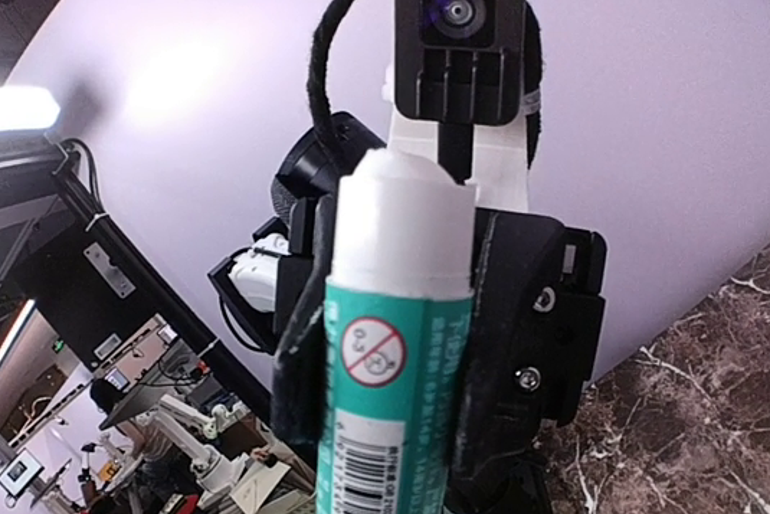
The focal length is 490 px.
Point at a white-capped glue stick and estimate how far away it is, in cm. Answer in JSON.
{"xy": [400, 290], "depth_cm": 6.7}
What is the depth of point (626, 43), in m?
0.50
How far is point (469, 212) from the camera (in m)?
0.07
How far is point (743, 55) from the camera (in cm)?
47.7
